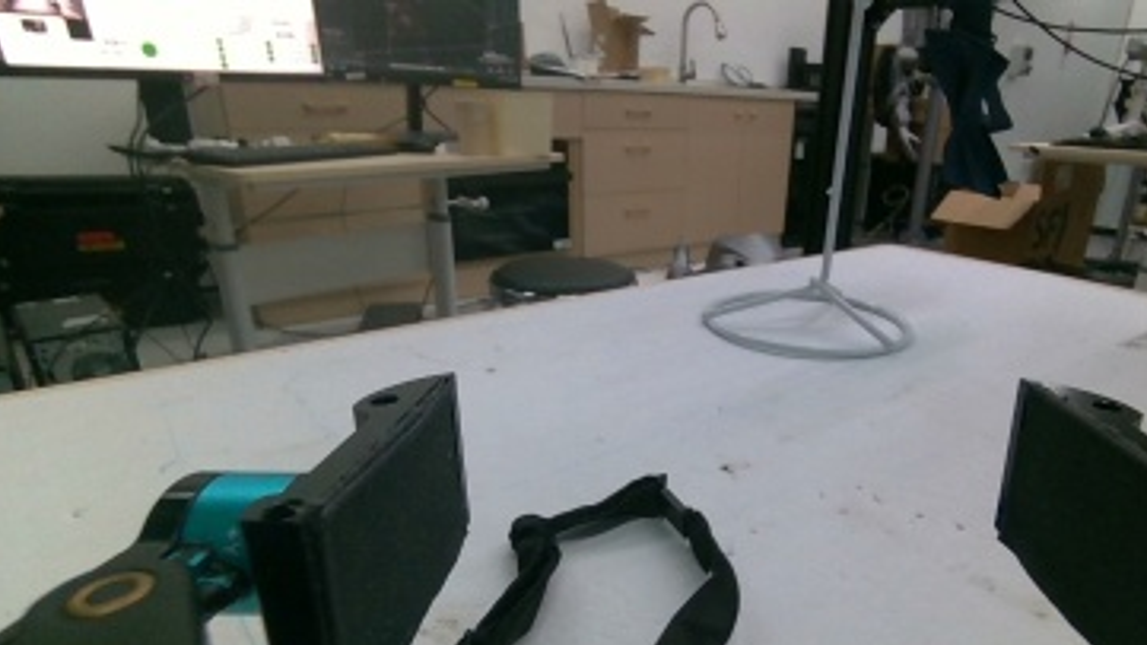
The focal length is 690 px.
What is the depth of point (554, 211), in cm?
292.7
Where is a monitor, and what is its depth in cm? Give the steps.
Pixel: (398, 39)
Endpoints: (322, 42), (519, 42)
Apparent size = 519 − 322 = 197 px
True size ≈ 49.2 cm
Distance from the camera = focal length × true size ÷ apparent size = 690 × 49.2 ÷ 197 = 172.3 cm
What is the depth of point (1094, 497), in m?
0.081
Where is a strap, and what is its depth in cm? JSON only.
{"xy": [694, 637], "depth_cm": 17.2}
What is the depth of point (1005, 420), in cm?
33.4
